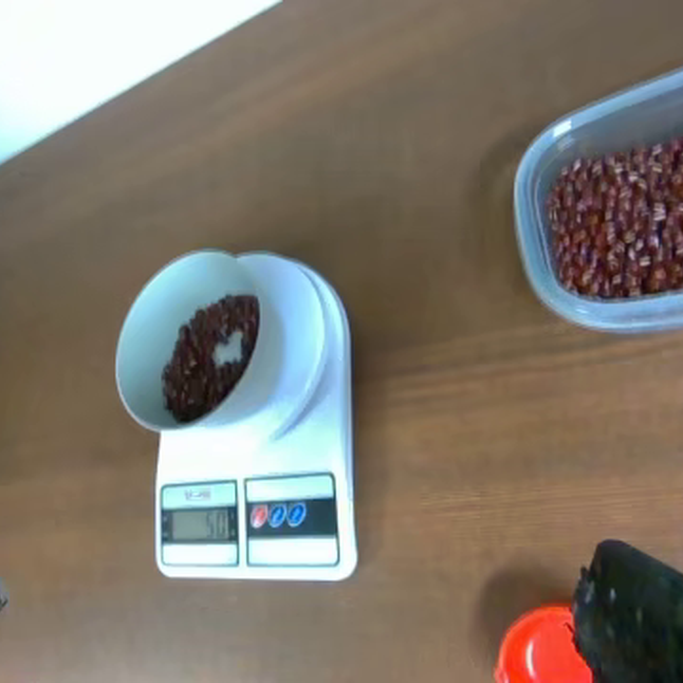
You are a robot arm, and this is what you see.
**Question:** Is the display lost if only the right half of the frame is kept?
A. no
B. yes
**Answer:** B

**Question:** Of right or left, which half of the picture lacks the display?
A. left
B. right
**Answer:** B

